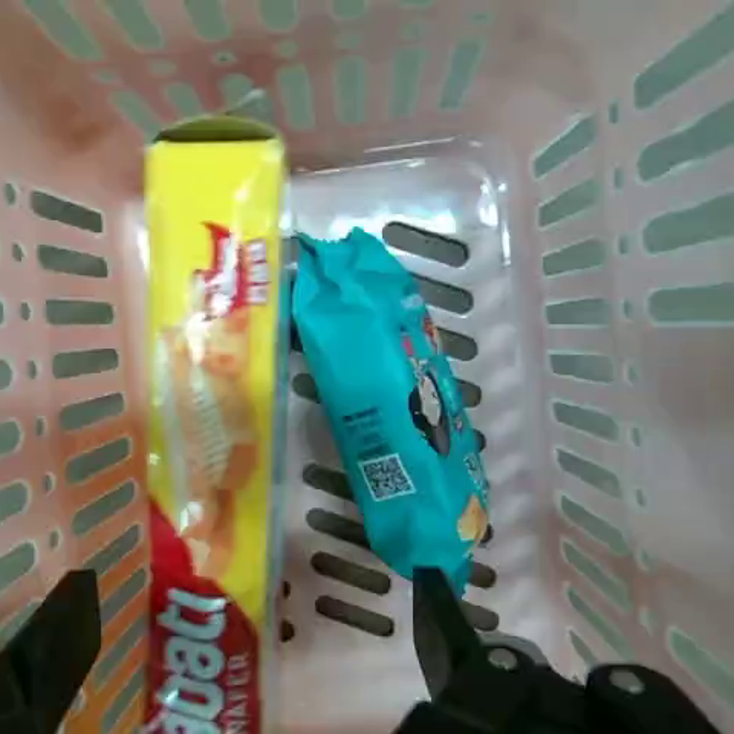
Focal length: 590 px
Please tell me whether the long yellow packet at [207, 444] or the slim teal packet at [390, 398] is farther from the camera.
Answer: the slim teal packet
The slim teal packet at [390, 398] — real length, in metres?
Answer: approx. 0.122 m
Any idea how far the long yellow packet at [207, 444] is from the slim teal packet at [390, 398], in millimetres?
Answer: approx. 67 mm
